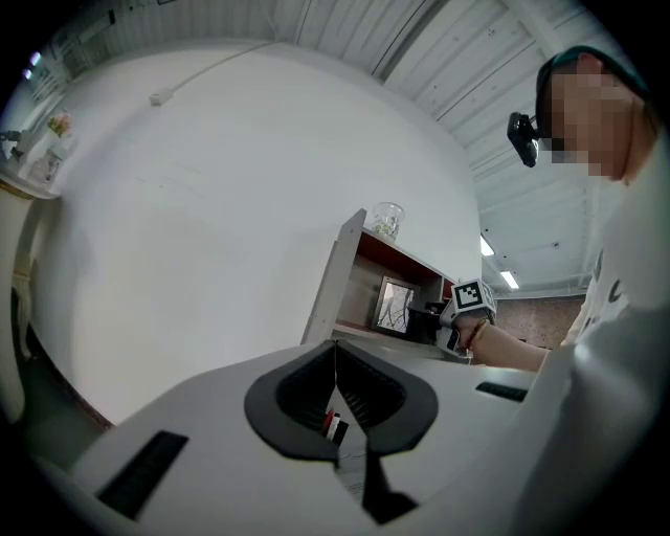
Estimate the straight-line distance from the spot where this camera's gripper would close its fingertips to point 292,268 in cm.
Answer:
32.0

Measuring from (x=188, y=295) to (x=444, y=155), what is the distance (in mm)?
1552

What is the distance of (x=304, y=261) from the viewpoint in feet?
1.370

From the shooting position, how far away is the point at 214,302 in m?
0.324

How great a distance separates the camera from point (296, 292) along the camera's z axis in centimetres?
39.9

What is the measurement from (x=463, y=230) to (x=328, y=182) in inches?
32.43

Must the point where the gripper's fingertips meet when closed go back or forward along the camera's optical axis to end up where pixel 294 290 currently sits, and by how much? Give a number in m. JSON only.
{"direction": "forward", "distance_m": 0.288}

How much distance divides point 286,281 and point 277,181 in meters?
0.294

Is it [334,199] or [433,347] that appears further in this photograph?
[334,199]

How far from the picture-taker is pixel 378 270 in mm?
503

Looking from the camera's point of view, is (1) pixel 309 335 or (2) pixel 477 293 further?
(1) pixel 309 335

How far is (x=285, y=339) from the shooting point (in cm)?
37.0

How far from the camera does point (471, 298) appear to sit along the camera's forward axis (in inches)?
10.17

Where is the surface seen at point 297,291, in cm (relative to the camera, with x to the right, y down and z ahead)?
(-9.4, 6.6, 40.0)

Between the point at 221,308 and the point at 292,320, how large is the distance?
0.179m

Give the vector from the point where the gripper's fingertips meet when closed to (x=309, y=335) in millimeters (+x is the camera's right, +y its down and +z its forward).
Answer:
(-67, 113, 248)

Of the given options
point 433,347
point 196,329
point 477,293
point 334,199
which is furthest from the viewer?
point 334,199

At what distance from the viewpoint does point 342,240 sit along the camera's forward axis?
1.311 feet

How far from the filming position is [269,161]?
0.420 m

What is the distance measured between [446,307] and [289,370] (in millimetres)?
353

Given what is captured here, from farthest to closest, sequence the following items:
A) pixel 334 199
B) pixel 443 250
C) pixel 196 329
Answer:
1. pixel 443 250
2. pixel 334 199
3. pixel 196 329

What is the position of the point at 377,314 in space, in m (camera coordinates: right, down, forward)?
(0.118, 0.133, 0.415)

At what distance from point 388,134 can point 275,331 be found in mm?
993

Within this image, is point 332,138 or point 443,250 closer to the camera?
point 332,138

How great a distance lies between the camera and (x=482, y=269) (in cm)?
80.7

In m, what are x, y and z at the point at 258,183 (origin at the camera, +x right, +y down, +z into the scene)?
(-0.219, -0.238, 0.400)

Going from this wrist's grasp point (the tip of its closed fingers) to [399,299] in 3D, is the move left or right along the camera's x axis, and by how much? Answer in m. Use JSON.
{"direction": "right", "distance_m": 0.175}
